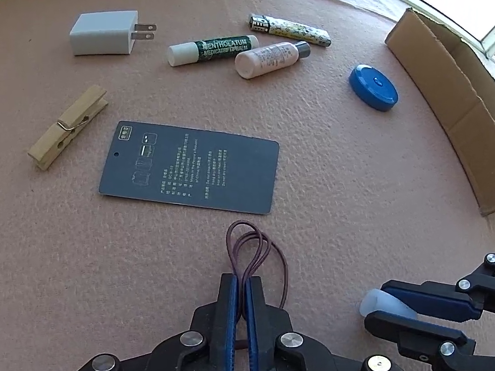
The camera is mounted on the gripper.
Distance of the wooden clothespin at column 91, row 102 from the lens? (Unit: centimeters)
Its depth is about 13.9cm.

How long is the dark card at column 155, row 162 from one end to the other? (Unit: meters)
I'd guess 0.096m.

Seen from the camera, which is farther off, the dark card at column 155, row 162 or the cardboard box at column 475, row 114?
It would be the cardboard box.

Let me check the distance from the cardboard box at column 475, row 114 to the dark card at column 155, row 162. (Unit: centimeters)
About 29.6cm.

